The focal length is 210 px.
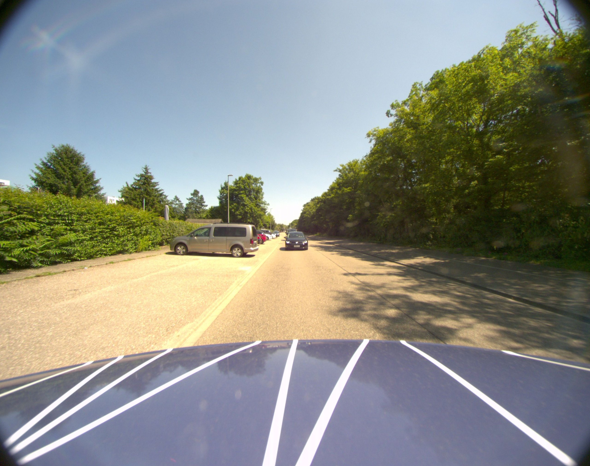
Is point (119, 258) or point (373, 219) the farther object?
point (373, 219)

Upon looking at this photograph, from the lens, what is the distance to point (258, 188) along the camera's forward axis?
49816mm

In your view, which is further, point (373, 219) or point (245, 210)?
point (245, 210)

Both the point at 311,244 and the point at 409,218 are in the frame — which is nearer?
the point at 409,218

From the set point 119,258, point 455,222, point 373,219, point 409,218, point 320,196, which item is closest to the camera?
point 119,258

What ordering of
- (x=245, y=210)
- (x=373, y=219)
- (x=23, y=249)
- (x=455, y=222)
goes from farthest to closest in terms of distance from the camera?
(x=245, y=210)
(x=373, y=219)
(x=455, y=222)
(x=23, y=249)

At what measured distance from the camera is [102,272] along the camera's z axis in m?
7.26

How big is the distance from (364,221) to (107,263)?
2695 cm

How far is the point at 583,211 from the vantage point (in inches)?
341

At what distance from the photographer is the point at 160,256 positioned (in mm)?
11152

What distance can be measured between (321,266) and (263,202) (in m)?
42.2

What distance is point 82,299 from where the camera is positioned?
15.5ft

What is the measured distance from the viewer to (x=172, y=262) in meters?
9.75

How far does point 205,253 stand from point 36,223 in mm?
5830

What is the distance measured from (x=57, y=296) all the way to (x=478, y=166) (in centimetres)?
1887

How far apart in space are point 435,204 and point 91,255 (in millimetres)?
20841

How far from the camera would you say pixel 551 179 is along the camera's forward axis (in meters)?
7.09

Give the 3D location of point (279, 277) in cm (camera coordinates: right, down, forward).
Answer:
(-54, 158, 736)

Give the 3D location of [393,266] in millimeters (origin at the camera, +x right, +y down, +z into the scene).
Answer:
(4567, 1556, 9623)

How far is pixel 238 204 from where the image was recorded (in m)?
46.0

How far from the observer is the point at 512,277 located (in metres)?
6.80

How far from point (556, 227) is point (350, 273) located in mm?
8842

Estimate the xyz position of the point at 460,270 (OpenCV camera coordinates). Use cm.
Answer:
(648, 148, 816)
